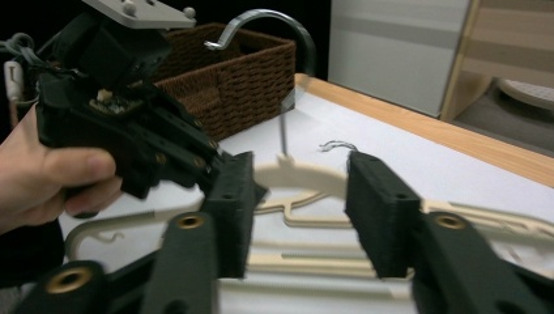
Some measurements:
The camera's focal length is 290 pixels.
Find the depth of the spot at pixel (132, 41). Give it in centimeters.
16.2 cm

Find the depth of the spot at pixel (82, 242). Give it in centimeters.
31.5 cm

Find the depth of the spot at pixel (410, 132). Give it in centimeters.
46.6 cm

